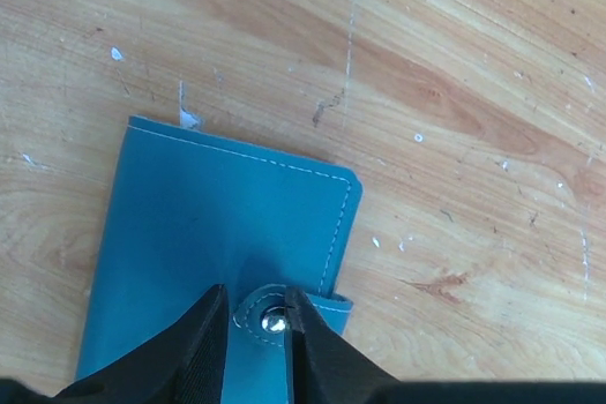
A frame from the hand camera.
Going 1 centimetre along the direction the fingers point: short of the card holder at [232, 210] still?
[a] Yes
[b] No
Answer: [a] Yes
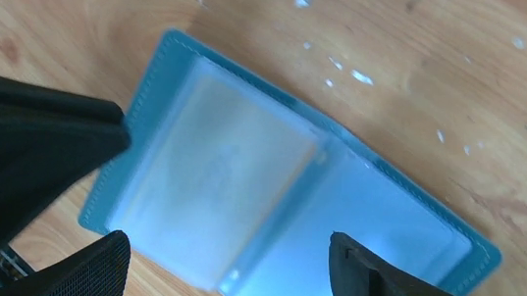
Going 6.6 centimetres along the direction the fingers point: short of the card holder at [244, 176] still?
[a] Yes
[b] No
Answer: [b] No
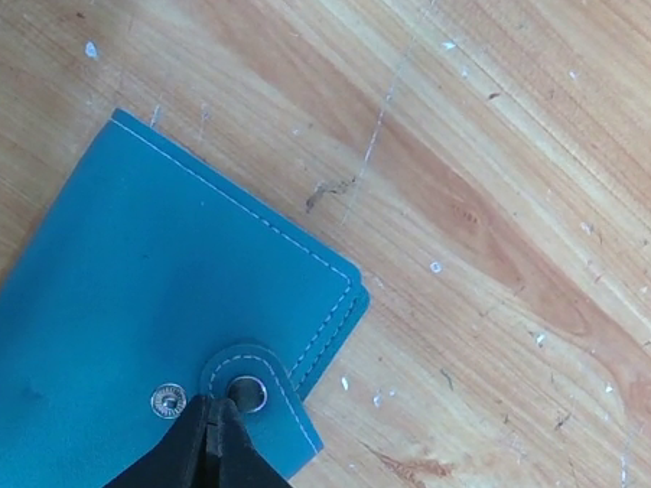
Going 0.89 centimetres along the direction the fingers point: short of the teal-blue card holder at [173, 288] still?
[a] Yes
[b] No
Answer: [a] Yes
